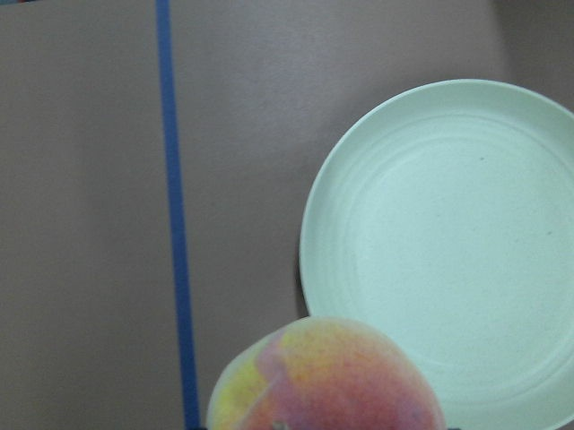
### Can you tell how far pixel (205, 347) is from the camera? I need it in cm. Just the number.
26.4

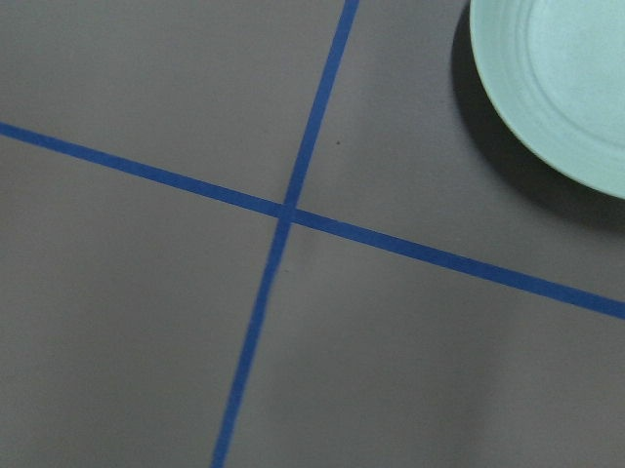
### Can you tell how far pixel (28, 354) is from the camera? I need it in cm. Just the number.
37.3

